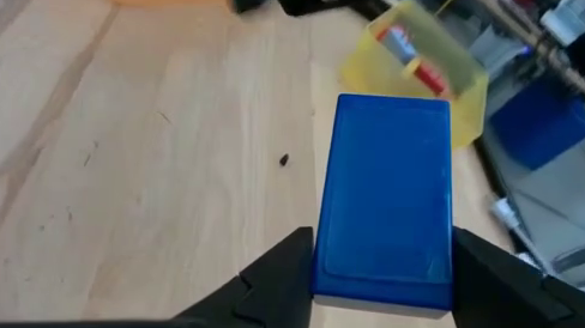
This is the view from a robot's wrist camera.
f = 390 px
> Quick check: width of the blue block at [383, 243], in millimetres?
33 mm
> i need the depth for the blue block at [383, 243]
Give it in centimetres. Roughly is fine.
10 cm
